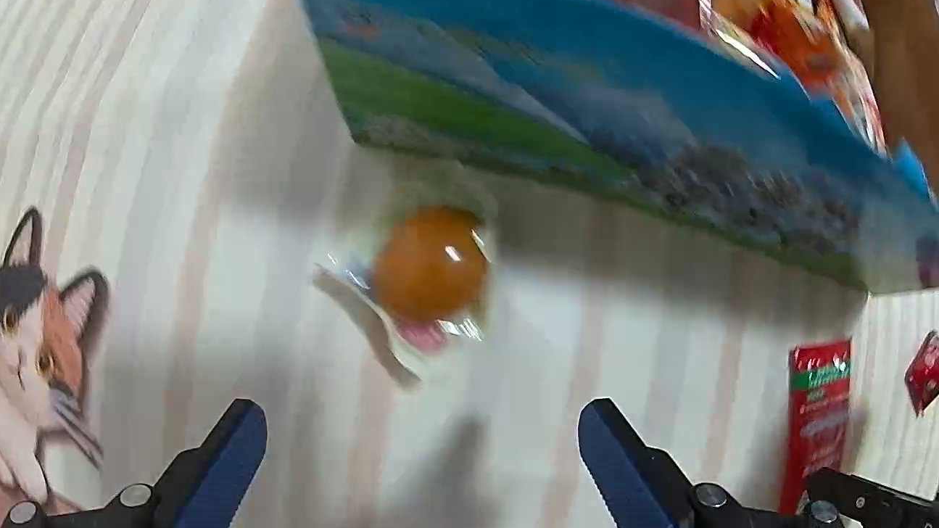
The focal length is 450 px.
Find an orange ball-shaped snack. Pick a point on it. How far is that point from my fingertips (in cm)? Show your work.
Where the fingertips would meet: at (417, 393), depth ≈ 13.1 cm
Orange ball-shaped snack: at (431, 269), depth ≈ 15.2 cm
Ahead = object depth − fingertip depth = 15.2 − 13.1 = 2.1 cm
Right of the fingertips ≈ 0.5 cm
Down from the fingertips ≈ -3.8 cm
Straight-line distance = √(ahead² + right² + down²) = √(2.1² + 0.5² + (-3.8)²) = 4.4 cm
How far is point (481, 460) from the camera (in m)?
0.160
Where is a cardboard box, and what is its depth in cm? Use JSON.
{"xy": [491, 66], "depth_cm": 10.5}
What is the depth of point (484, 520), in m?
0.158
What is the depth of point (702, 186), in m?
0.136
